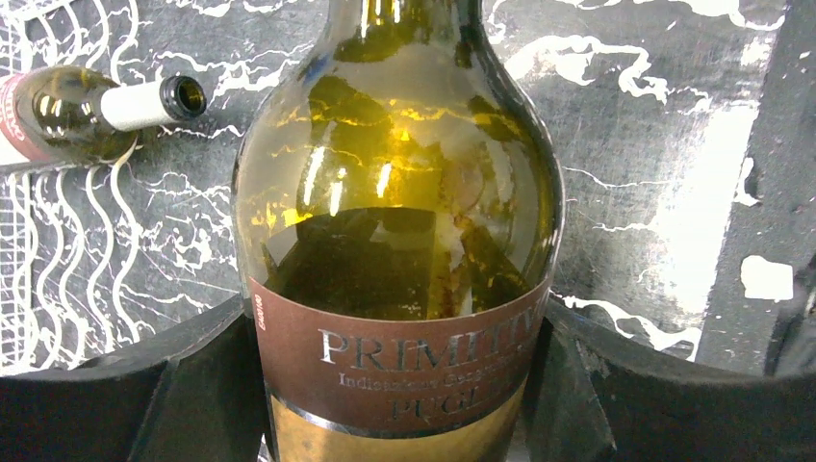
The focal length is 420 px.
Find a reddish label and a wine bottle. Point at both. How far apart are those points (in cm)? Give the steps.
Reddish label: at (383, 379), depth ≈ 7.2 cm
Wine bottle: at (397, 190), depth ≈ 6.6 cm
Offset across the image ≈ 3.2 cm
Depth offset = 7.2 − 6.6 = 0.6 cm
Straight-line distance = √(offset across the image² + depth offset²) = √(3.2² + 0.6²) = 3.3 cm
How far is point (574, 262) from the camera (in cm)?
20.7
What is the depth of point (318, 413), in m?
0.079
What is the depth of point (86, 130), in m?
0.290
